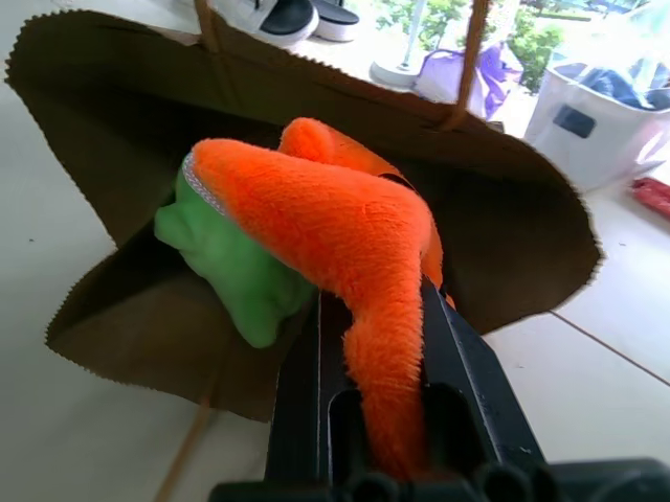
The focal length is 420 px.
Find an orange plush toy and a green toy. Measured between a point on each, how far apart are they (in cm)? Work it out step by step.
Orange plush toy: pixel (354, 230), depth: about 6.9 cm
Green toy: pixel (262, 292), depth: about 16.6 cm
Gap in the image plane: about 3.7 cm
Depth gap = 16.6 - 6.9 = 9.7 cm
Distance = sqrt(gap in the image plane^2 + depth gap^2) = sqrt(3.7^2 + 9.7^2) = 10.4 cm
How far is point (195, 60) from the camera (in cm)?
12.0
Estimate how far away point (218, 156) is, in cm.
8.0
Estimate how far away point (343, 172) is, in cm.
7.7
